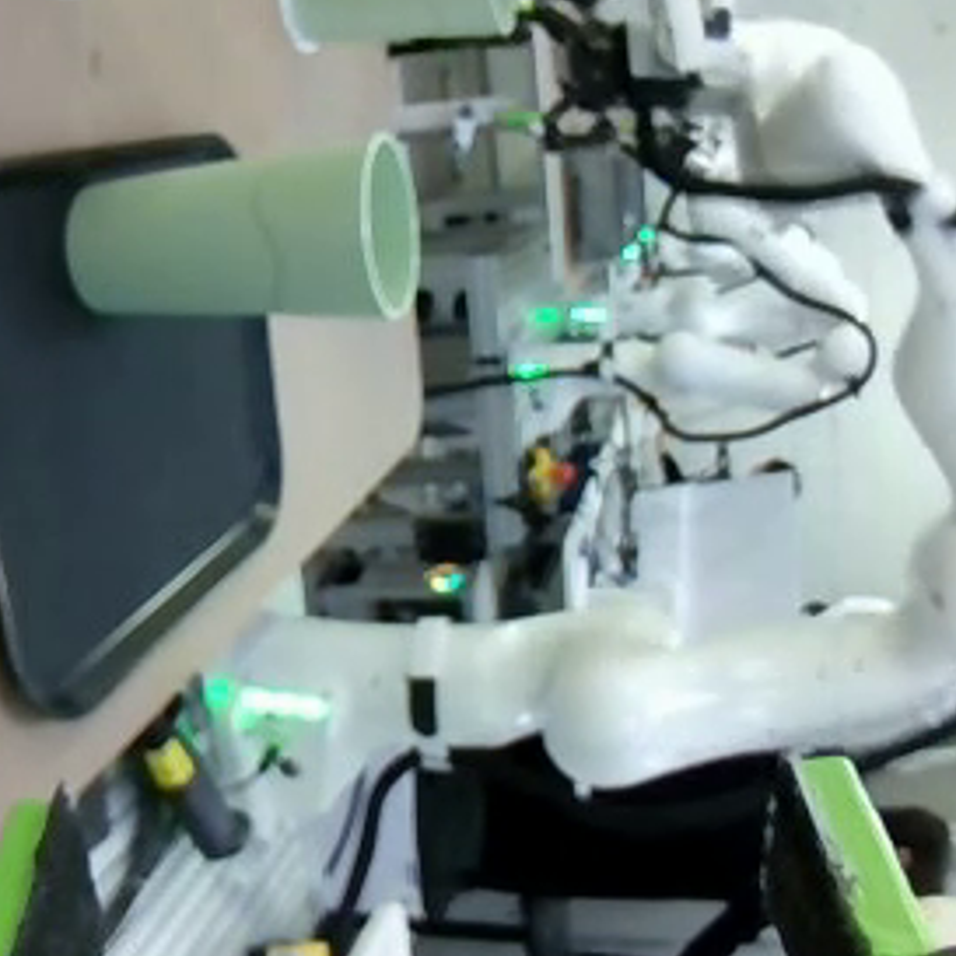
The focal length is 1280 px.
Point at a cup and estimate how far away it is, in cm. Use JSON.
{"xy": [288, 232], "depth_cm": 57.3}
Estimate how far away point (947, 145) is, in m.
4.91
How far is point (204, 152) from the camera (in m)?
0.77
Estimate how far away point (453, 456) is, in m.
2.70
